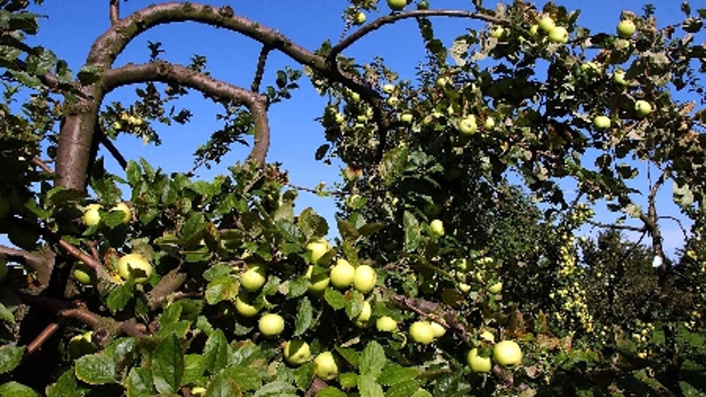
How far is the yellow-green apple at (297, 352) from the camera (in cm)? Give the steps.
Edge pixels: (283, 352), (311, 352)
True span ~ 7.0 cm
Span in the image = 311 - 283 = 28 px
Focal length ~ 610 px
Distance from the camera = focal length * true span / span in the image = 610 * 7.0 / 28 = 152.5 cm
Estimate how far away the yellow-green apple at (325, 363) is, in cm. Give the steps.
Edge pixels: (326, 351), (326, 380)
True span ~ 7.3 cm
Span in the image = 380 - 351 = 29 px
Distance from the camera = focal length * true span / span in the image = 610 * 7.3 / 29 = 153.6 cm
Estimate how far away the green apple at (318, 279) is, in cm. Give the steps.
Edge pixels: (314, 265), (314, 293)
True span ~ 6.8 cm
Span in the image = 293 - 265 = 28 px
Distance from the camera = focal length * true span / span in the image = 610 * 6.8 / 28 = 148.1 cm
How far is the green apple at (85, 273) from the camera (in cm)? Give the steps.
Edge pixels: (74, 267), (93, 282)
True span ~ 6.7 cm
Span in the image = sqrt((93 - 74)**2 + (282 - 267)**2) = 24 px
Distance from the camera = focal length * true span / span in the image = 610 * 6.7 / 24 = 170.3 cm
